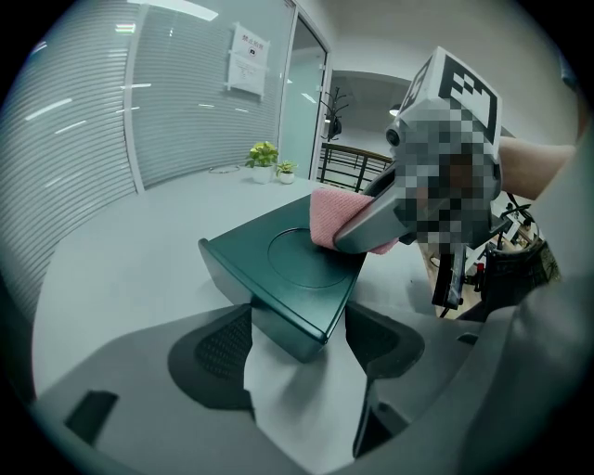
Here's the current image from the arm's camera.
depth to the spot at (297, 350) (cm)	9.1
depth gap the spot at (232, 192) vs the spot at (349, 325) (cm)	33.9
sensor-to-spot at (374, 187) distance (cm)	13.1
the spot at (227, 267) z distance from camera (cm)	9.9
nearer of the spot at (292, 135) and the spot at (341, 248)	spot at (341, 248)
